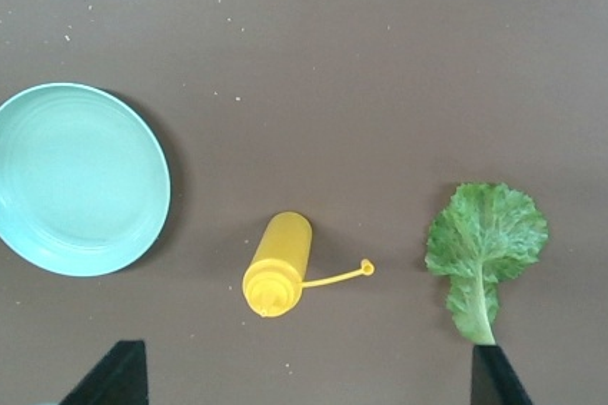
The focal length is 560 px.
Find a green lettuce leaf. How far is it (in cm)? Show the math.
Location: (488, 235)
Edges: (449, 308), (512, 189)
Apparent span = sqrt((512 - 449)^2 + (308 - 189)^2) = 135 px
True span: about 13.7 cm
Distance = focal length * true span / apparent span = 560 * 13.7 / 135 = 56.8 cm
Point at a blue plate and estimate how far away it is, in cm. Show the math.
Location: (72, 175)
Edges: (72, 85), (72, 275)
Apparent span = 275 - 85 = 190 px
True span: about 19.5 cm
Distance = focal length * true span / apparent span = 560 * 19.5 / 190 = 57.5 cm
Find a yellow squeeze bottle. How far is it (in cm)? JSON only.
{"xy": [272, 281], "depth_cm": 42.5}
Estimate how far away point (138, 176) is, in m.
0.564
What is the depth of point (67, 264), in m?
0.570
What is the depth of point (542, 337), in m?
0.588
